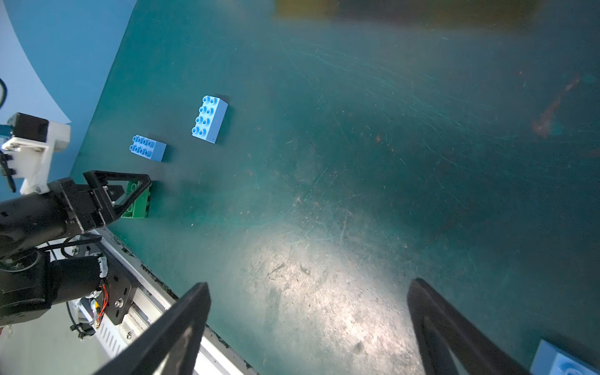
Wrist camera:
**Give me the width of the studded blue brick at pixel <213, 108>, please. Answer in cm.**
3.7 centimetres

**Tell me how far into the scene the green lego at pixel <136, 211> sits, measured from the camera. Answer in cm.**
34.9 centimetres

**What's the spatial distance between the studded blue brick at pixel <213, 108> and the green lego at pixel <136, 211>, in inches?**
8.2 inches

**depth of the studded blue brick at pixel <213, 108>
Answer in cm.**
31.9 centimetres

